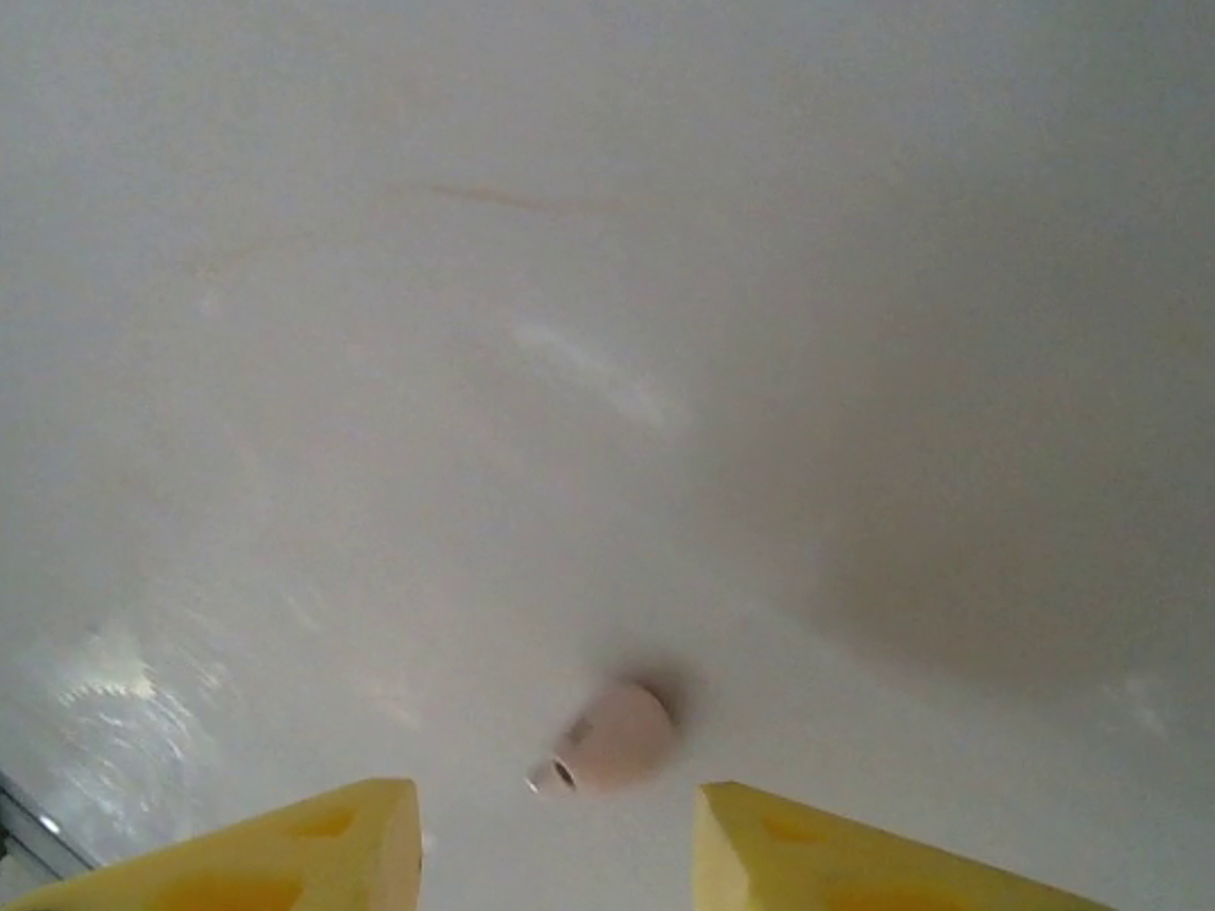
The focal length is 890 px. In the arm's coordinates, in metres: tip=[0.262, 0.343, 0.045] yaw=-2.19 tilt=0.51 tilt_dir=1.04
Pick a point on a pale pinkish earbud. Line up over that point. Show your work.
Pale pinkish earbud: pixel (622, 739)
Going straight down, the gripper lands at: (667, 662)
Offset right in the picture ≈ -0.002 m
Offset up in the picture ≈ -0.009 m
Picture right, in the arm's axes = (cos(yaw), sin(yaw)) = (cos(-2.19), sin(-2.19)) = (-0.580, -0.814)
Picture up, in the arm's axes = (-sin(yaw), cos(yaw)) = (0.814, -0.580)
Move = offset right × picture right + offset up × picture up = -0.002 × (-0.580, -0.814) + (-0.009) × (0.814, -0.580) = (-0.006, 0.007) m
New position = tip + move = (0.262, 0.343) + (-0.006, 0.007) = (0.256, 0.350) m
Distance to move = √((-0.006)² + 0.007²) = 0.009 m
Lined up to begin with (within 0.02 m)? 0.009 < 0.02, so yes
